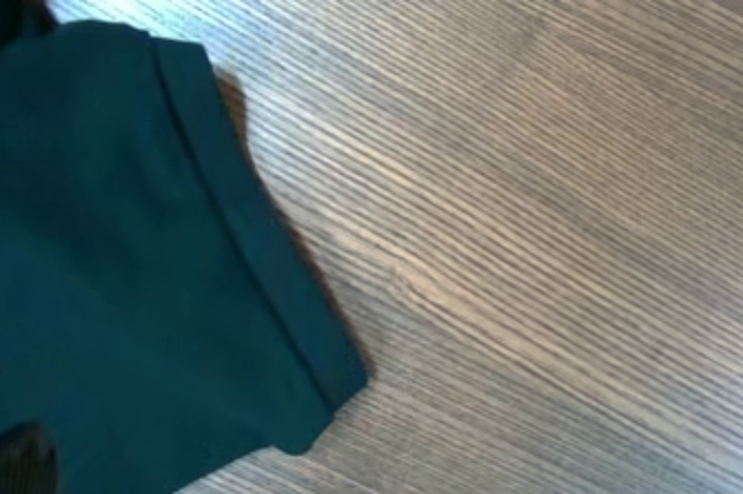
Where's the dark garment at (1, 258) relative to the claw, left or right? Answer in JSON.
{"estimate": "left"}

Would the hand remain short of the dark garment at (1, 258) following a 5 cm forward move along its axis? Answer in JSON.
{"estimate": true}

